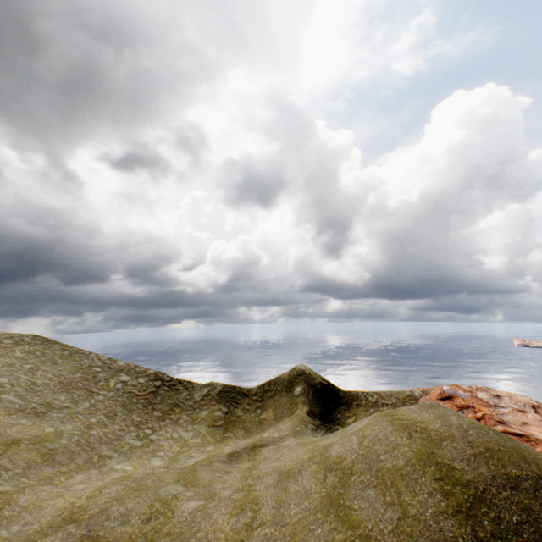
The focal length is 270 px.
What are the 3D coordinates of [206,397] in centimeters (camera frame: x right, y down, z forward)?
(-678, 1325, 2836)

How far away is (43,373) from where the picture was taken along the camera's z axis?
78.2 ft

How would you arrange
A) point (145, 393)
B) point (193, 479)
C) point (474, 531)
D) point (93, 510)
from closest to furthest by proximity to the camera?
point (474, 531) < point (93, 510) < point (193, 479) < point (145, 393)

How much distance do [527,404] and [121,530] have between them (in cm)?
4899

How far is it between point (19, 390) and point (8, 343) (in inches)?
457

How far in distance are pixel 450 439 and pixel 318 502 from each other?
15.5 ft

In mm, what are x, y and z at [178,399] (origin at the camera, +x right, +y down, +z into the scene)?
(-9458, 13086, 27641)

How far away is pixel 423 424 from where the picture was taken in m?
9.80

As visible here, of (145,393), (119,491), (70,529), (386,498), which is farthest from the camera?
(145,393)

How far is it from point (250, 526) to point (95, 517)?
16.8 feet

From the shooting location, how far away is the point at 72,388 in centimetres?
2344

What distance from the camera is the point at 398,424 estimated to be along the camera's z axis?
1016cm

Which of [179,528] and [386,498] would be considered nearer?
[386,498]

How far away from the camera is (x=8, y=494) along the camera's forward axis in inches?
404

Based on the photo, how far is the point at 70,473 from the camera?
522 inches

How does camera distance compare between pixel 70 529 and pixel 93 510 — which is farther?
pixel 93 510

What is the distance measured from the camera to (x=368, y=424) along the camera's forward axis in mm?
11070

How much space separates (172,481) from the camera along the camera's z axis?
11906 mm

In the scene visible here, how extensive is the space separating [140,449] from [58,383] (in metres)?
10.1

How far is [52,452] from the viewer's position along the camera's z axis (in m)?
14.4

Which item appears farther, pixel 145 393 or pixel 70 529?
pixel 145 393

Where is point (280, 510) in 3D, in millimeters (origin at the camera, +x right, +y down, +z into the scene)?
(326, 8014, 9078)

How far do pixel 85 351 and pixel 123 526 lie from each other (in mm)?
27484
